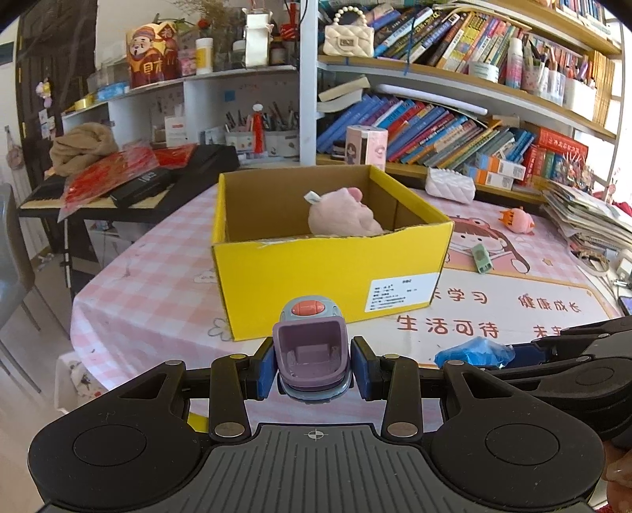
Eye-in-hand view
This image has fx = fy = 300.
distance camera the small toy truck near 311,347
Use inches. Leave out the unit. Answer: 5.5
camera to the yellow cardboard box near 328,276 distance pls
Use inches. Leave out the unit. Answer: 10.9
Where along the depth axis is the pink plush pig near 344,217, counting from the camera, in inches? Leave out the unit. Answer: 13.0
